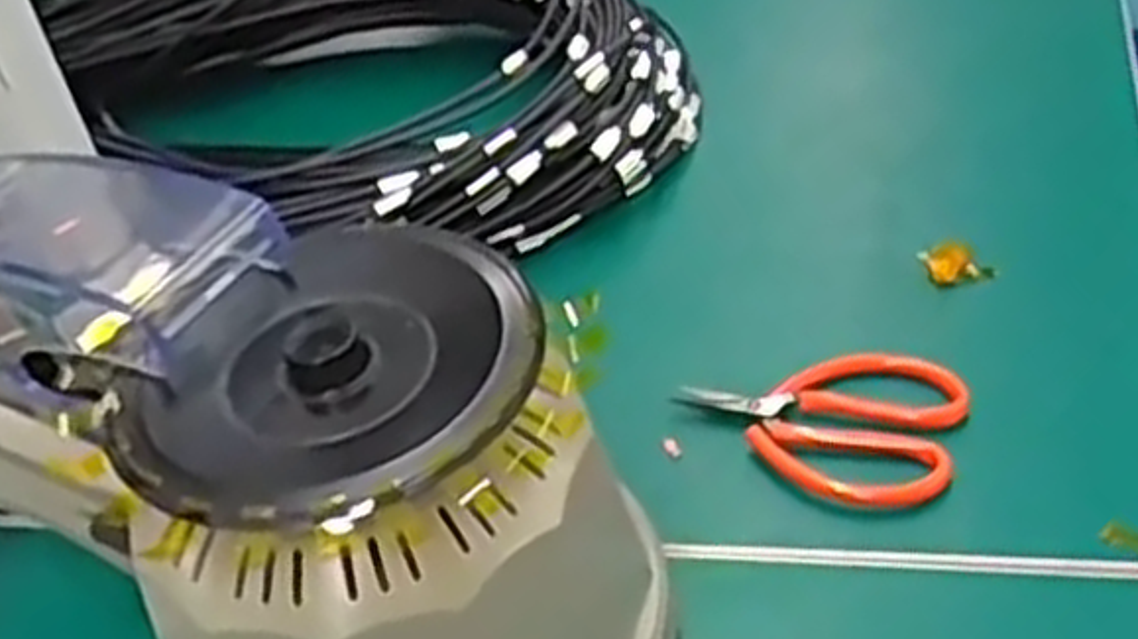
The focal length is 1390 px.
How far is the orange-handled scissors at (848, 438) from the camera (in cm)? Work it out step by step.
Opposite edges: (673, 398), (971, 398)
Real span across the view ~ 11.7 cm
Span in the image = 971 - 673 = 298 px
Distance from the camera = focal length * real span / span in the image = 1390 * 11.7 / 298 = 54.6 cm
